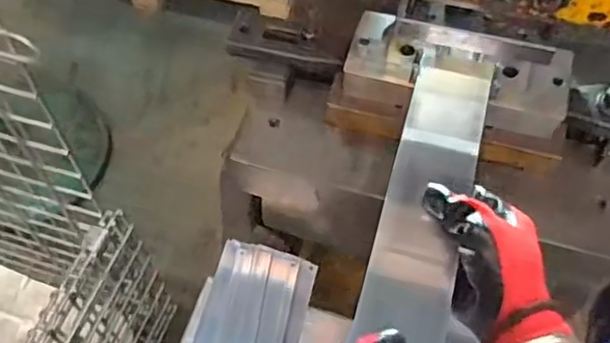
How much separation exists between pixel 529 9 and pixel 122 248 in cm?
60.6

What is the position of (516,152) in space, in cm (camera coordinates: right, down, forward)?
(18.8, -1.6, 57.5)

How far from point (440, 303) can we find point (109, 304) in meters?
0.54

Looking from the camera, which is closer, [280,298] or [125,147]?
[280,298]

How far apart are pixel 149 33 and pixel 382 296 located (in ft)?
4.18

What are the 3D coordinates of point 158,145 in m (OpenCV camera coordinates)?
(-0.335, -0.058, 1.385)

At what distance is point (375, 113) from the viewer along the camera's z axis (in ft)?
1.90

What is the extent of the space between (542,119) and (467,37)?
12.6 cm

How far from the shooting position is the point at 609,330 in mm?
1137

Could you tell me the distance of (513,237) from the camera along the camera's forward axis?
443 millimetres

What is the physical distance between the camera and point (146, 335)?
3.182 feet

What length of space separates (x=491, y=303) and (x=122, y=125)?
1.16 m

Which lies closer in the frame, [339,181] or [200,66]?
[339,181]

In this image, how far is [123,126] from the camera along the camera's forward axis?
1.42m

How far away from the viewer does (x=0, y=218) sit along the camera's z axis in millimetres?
949

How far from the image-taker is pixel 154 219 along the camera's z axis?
1.34 metres

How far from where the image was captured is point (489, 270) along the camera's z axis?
1.394 ft

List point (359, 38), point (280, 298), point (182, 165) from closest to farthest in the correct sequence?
point (359, 38), point (280, 298), point (182, 165)

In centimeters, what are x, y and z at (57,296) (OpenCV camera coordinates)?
(-30.0, 15.1, 71.5)

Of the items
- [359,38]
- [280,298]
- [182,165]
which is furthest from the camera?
[182,165]

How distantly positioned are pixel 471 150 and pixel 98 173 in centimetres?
103.2

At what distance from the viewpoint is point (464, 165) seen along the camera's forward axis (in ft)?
1.66

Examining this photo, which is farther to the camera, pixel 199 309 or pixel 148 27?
pixel 148 27
